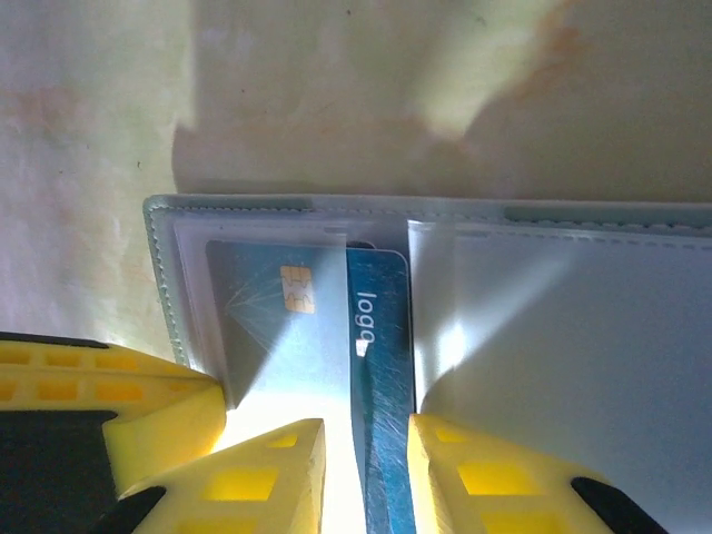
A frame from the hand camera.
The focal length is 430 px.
For the spot at pixel <142, 184> versus the spot at pixel <318, 398>, the deeper object is the spot at pixel <142, 184>.
A straight line from the spot at pixel <120, 483> to the spot at pixel <379, 125> would be 9 centimetres long.
The real-world distance between the spot at pixel <142, 184> and the spot at pixel <145, 350> is approximately 7 centimetres.
The depth of the spot at pixel <379, 125> is 9 centimetres.
Of the spot at pixel <101, 60> and the spot at pixel <129, 405>, the lower depth value goes to the spot at pixel <129, 405>.
Between the spot at pixel <120, 483> and the spot at pixel <145, 350>, the more distant from the lens is the spot at pixel <145, 350>.
